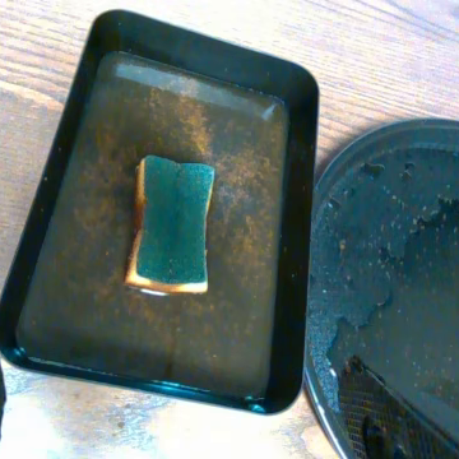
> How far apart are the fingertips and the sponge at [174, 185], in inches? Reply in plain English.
Straight-line range from the fingertips to the sponge at [174, 185]: 8.0 in.
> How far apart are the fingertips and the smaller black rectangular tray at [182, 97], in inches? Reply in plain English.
Straight-line range from the fingertips to the smaller black rectangular tray at [182, 97]: 11.5 in.
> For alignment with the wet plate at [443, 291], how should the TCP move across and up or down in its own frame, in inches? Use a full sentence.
The in-plane displacement from the gripper axis to the wet plate at [443, 291] amounts to 8.8 in right and 4.8 in down.
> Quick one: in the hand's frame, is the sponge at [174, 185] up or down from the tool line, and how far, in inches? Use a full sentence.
For the arm to point straight at the sponge at [174, 185], its up/down shift in the gripper's own frame is 1.0 in down.
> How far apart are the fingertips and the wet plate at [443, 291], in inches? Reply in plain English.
Straight-line range from the fingertips to the wet plate at [443, 291]: 13.0 in.
